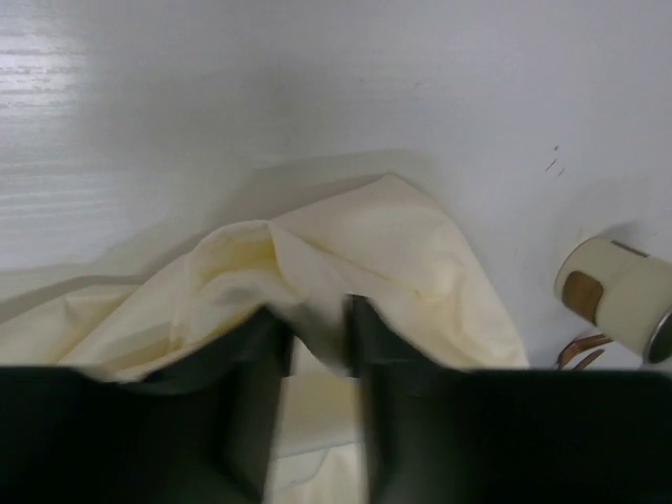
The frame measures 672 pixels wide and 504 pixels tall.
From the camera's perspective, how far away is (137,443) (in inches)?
1.77

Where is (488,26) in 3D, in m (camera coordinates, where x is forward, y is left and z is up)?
(0.207, -0.078, 0.116)

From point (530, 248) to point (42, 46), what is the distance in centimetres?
30.7

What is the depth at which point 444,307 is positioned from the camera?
9.26 inches

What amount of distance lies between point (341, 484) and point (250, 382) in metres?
0.233

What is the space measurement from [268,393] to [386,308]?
0.121 m

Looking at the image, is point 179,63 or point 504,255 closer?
point 179,63

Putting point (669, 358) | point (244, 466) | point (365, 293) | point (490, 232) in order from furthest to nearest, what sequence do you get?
point (669, 358)
point (490, 232)
point (365, 293)
point (244, 466)

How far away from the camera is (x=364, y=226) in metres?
0.196

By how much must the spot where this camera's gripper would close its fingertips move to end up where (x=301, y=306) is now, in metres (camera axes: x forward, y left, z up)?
(-0.011, 0.005, 0.000)

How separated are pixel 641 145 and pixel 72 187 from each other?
0.374m

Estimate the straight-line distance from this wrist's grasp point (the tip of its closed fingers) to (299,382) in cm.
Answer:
5.9

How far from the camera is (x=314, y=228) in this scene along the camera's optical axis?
188mm

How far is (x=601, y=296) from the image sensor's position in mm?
312

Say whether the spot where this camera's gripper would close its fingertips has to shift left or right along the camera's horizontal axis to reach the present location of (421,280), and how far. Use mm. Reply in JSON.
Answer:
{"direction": "right", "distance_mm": 52}

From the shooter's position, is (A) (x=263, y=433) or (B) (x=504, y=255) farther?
(B) (x=504, y=255)

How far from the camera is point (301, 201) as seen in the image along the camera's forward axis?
0.203 meters

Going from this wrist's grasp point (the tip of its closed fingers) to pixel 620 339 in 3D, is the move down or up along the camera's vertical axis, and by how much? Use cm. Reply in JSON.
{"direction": "down", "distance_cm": 4.6}

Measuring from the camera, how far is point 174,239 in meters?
0.184

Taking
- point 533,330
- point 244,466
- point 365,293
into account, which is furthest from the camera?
point 533,330

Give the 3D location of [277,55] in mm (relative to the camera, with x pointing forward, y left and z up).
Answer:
(168, 24, 82)

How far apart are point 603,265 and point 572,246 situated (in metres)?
0.027

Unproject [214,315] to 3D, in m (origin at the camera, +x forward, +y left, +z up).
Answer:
(0.151, 0.044, -0.022)

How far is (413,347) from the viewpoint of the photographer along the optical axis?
0.313 ft

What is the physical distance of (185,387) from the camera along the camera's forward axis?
0.064 meters

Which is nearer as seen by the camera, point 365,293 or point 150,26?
point 150,26

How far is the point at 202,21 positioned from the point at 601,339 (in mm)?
461
